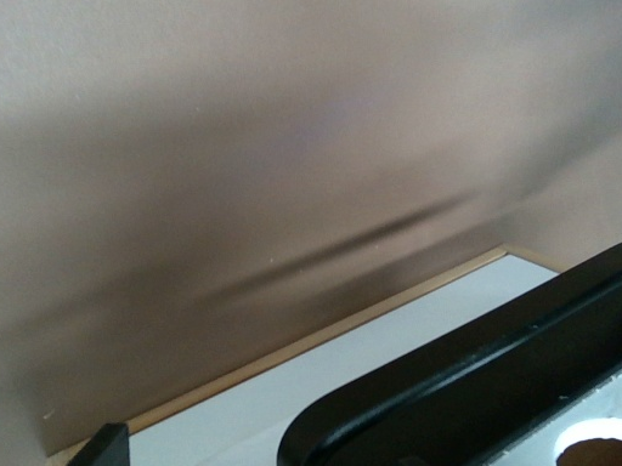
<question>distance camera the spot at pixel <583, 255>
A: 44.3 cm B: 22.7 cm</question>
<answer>A</answer>
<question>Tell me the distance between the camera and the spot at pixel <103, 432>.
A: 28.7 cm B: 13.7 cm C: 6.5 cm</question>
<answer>B</answer>
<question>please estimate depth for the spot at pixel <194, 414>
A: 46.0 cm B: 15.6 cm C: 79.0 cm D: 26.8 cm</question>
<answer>D</answer>
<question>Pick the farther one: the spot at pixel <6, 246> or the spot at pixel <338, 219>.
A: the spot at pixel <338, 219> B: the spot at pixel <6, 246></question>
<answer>A</answer>
